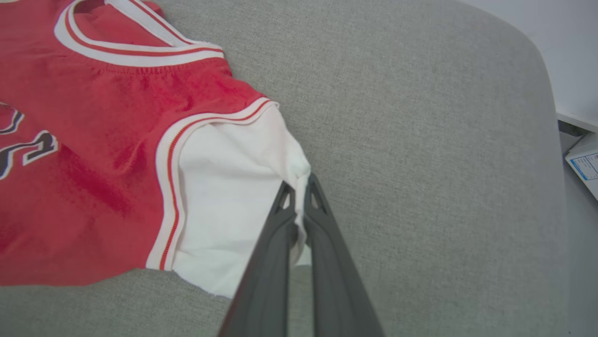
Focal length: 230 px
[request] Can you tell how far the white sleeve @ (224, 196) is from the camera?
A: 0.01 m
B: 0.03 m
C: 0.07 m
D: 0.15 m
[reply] D
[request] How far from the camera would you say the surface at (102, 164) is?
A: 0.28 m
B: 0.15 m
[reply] B
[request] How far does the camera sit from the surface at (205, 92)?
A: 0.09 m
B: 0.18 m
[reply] B
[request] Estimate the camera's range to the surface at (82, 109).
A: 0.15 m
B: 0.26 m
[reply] A
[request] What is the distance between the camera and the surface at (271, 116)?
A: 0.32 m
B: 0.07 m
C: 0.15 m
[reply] C
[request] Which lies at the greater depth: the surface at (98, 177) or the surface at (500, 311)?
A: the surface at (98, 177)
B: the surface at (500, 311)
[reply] B
